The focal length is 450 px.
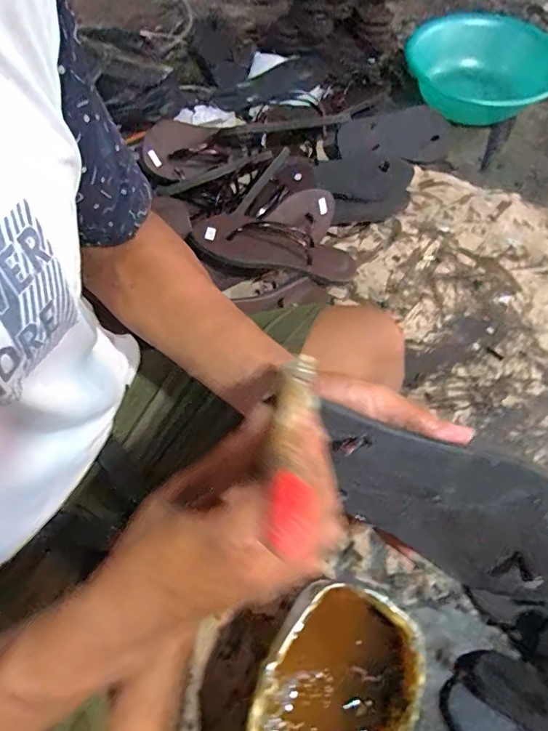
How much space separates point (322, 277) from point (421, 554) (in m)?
0.439

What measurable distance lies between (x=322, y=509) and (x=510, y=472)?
12.8 cm

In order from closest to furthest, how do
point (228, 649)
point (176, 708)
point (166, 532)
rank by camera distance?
point (166, 532)
point (176, 708)
point (228, 649)

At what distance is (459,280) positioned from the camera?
77.0 centimetres

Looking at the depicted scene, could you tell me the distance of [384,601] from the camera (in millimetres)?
438

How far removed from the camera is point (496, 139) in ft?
3.170

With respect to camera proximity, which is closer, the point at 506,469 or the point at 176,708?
the point at 506,469

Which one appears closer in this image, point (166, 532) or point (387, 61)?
point (166, 532)

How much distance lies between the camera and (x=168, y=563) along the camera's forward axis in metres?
0.227

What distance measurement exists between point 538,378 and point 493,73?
2.549 ft

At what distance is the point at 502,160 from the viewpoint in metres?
0.967

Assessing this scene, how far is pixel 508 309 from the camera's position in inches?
29.74

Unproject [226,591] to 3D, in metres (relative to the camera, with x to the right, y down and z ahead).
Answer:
(-0.023, 0.111, 0.223)

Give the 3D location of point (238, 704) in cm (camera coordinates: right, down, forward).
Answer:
(-3.9, 36.3, 48.6)

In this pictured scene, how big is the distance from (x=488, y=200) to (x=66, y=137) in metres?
0.824

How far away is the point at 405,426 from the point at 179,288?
20.5 cm

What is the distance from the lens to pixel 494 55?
1.013 metres

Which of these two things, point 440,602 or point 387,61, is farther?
point 387,61

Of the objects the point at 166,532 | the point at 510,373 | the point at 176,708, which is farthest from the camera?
the point at 510,373

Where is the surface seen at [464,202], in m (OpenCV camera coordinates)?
(0.359, -0.307, 0.855)

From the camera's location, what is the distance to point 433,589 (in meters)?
0.549

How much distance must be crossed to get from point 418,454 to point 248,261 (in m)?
0.441

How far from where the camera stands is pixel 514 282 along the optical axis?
30.49 inches
